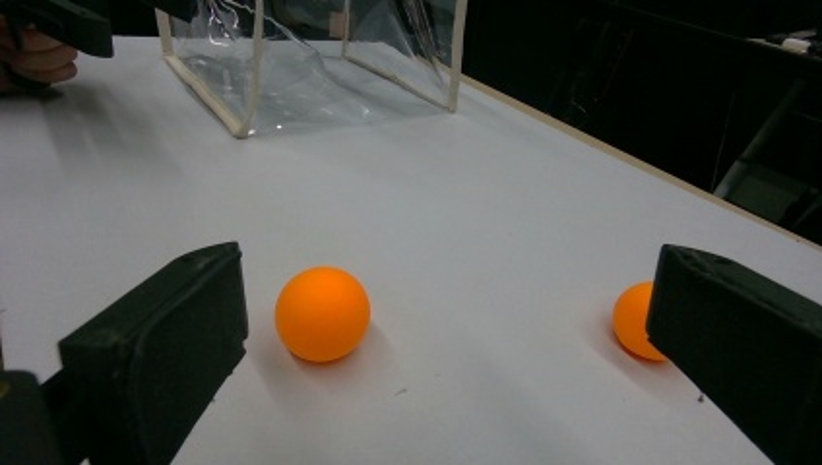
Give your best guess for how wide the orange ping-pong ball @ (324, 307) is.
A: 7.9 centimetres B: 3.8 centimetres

B

